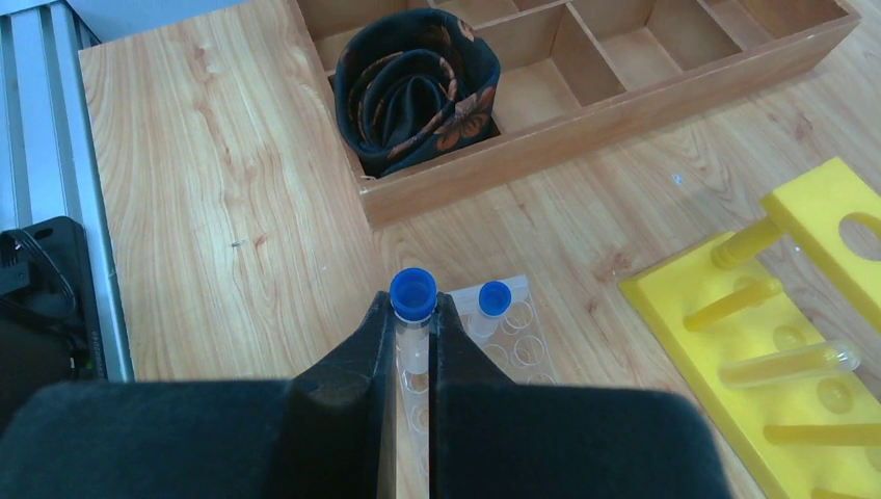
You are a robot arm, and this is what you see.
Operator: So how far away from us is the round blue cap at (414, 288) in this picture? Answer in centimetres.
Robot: 12.2
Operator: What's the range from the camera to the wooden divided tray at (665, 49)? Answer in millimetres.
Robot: 336
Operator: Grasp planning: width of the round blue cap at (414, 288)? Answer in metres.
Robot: 0.012
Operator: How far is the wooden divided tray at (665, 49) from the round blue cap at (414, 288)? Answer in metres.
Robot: 0.323
